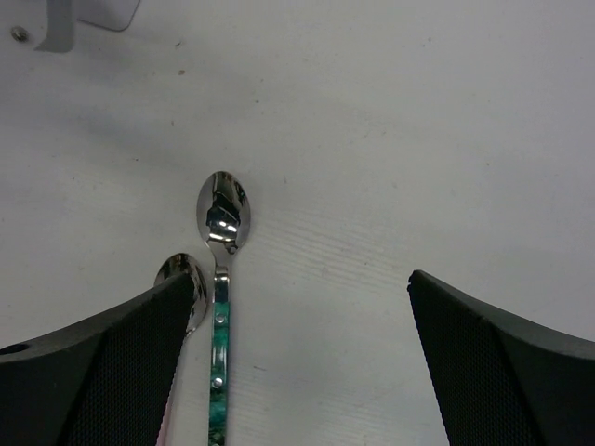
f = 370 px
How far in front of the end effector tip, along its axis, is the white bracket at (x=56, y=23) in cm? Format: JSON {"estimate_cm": 8.4}
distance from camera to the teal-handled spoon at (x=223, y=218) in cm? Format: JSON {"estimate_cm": 26.8}
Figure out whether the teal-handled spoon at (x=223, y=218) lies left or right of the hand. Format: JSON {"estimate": "left"}
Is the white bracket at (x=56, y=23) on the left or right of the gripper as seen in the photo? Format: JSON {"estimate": "left"}
